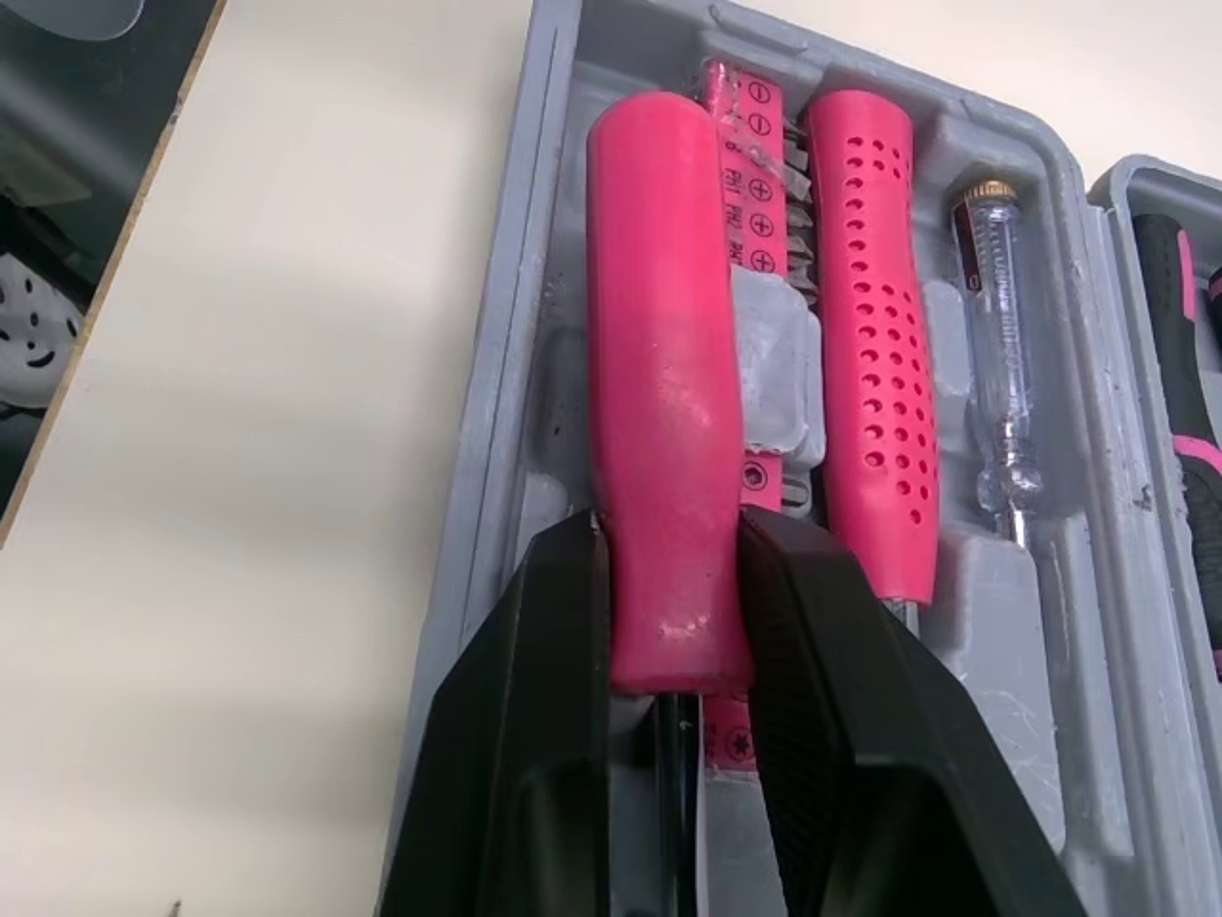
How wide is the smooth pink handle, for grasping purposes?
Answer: 1.9 cm wide.
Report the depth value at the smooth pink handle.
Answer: The camera is 9.4 cm from the smooth pink handle.
